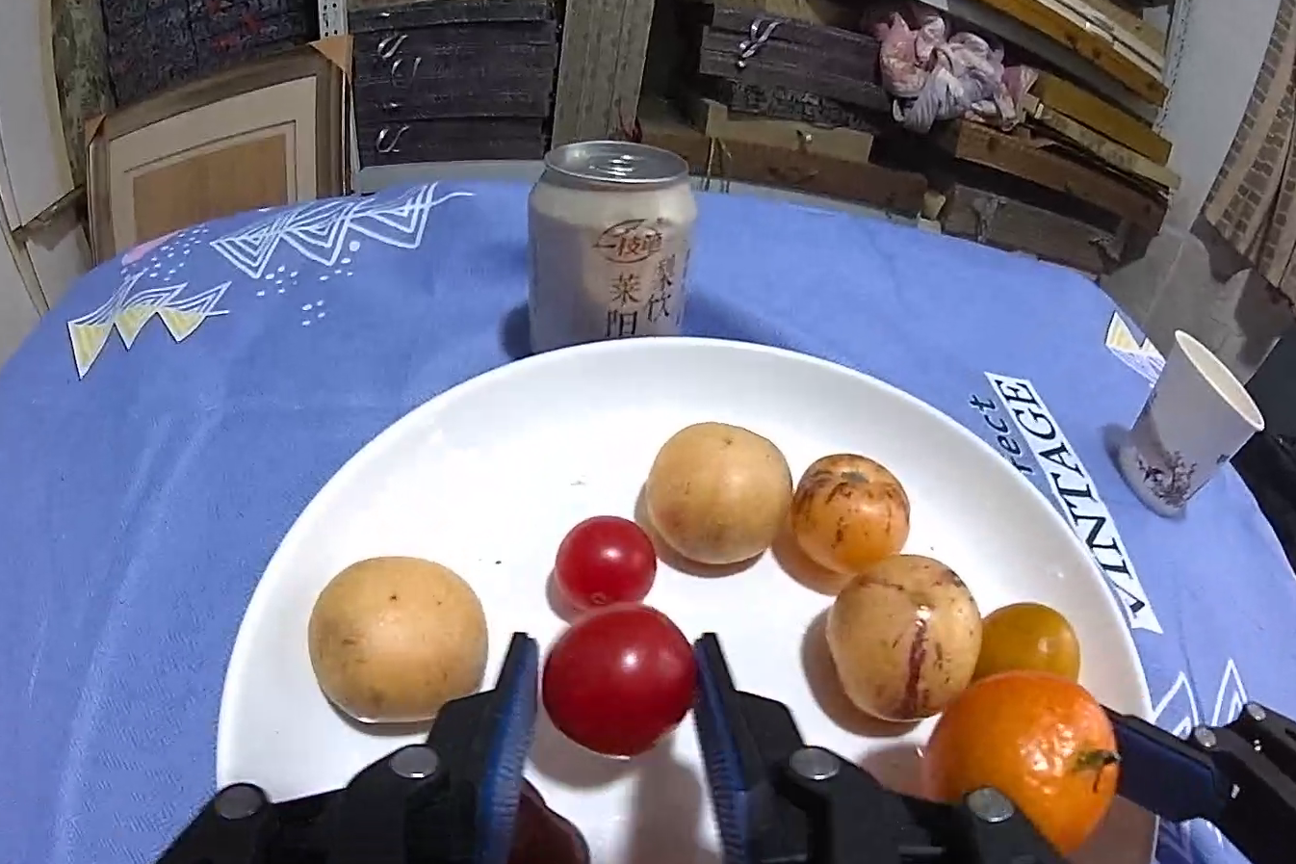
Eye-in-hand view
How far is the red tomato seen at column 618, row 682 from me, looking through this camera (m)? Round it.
0.10 meters
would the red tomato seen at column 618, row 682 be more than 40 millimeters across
nope
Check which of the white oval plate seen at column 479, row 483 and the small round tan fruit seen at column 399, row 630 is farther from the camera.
the white oval plate
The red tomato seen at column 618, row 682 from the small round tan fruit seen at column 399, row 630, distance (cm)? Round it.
5 centimeters
